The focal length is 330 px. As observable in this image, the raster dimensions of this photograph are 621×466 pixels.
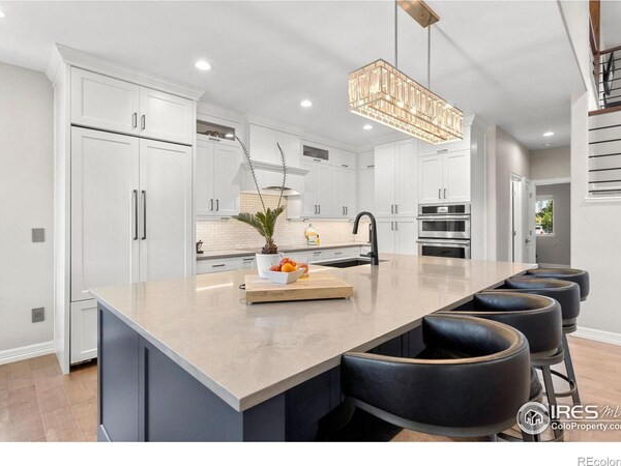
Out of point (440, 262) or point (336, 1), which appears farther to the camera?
point (440, 262)

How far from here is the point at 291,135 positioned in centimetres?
492

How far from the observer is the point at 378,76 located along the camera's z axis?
194 cm

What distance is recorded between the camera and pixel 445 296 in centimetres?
147

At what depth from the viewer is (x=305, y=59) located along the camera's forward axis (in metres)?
2.89

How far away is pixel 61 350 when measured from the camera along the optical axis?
287 centimetres

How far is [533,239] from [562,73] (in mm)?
4721

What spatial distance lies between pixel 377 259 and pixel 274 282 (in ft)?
4.10

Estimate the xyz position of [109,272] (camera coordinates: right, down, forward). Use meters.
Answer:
(-1.80, 0.36, 2.98)

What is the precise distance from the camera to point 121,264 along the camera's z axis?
3045 millimetres

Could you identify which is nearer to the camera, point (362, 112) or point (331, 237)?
point (362, 112)

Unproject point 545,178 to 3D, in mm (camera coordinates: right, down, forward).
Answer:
(4734, -1091, 6637)

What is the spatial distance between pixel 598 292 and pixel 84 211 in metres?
5.03

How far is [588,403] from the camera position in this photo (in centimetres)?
216

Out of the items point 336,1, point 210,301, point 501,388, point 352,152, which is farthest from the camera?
point 352,152

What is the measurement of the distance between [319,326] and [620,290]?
3.85m

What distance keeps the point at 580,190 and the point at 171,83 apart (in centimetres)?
438

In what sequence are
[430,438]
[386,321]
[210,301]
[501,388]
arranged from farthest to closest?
1. [430,438]
2. [210,301]
3. [386,321]
4. [501,388]

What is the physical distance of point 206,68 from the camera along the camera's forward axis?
3.07 m

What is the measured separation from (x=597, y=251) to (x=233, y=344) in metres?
4.09

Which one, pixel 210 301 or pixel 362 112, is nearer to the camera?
pixel 210 301

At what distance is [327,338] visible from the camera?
0.93 m

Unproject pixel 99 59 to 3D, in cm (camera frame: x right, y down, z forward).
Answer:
(-180, -148, 285)
